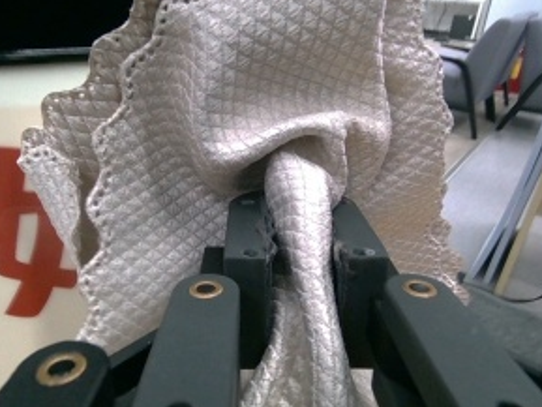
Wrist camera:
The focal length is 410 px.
Q1. What is the depth value of the cloth near column 282, row 120? Measure in cm.
A1. about 9.3cm

Q2. The spot at pixel column 137, row 304: less than 20cm from camera?
A2. yes

Q3. How far does the spot at pixel column 293, row 394 lie from the point of view of this shot? Measure in cm.
A3. about 7.3cm

Q4. Please tell me whether the spot at pixel column 233, row 145 or the spot at pixel column 539, row 19 is farther from the camera.
A4. the spot at pixel column 539, row 19

